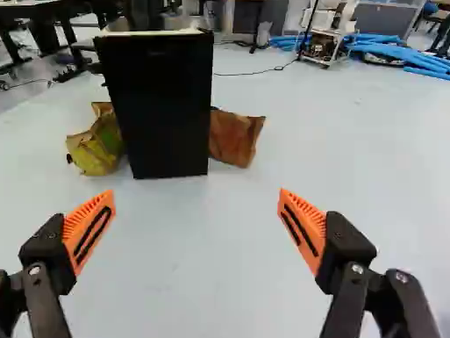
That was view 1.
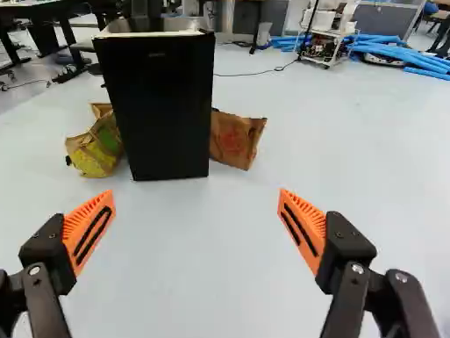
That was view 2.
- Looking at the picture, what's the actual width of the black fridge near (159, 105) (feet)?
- 1.5 feet
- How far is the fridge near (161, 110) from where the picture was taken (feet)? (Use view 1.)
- 3.2 feet
